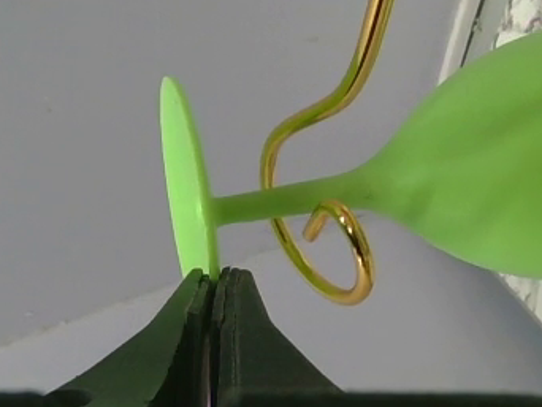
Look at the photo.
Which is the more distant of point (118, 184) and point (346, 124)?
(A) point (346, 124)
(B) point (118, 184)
A
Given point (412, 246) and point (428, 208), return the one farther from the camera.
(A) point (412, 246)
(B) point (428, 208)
A
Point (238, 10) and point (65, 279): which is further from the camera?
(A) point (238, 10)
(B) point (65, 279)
B
